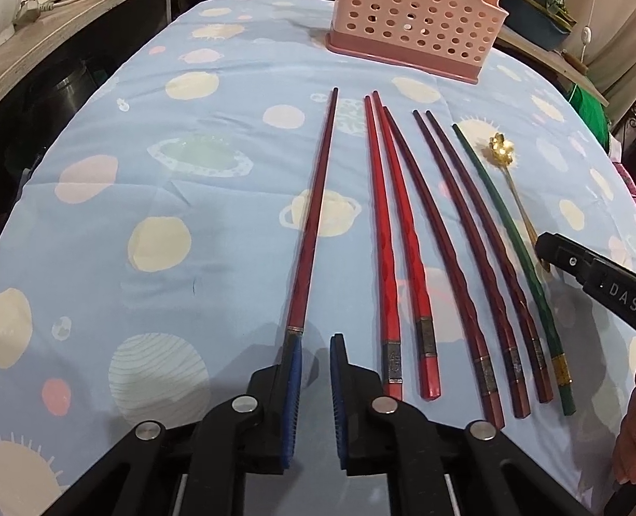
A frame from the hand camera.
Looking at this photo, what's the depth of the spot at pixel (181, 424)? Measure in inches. 4.4 in
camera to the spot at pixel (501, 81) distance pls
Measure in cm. 34.3 cm
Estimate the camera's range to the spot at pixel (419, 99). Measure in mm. 257 mm
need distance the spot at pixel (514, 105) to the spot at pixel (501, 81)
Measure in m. 0.077 m
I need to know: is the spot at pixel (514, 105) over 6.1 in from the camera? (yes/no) Yes
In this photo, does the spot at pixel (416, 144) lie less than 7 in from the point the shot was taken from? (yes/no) No
